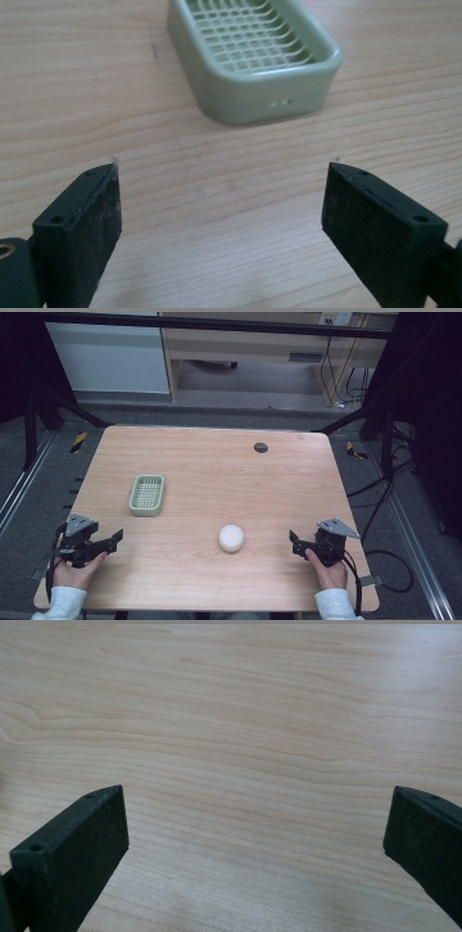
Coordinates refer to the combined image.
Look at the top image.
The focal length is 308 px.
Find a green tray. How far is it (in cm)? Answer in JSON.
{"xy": [255, 55], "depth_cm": 19.7}
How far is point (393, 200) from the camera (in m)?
0.075
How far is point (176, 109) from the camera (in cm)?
19.0
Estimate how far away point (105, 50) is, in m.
0.217
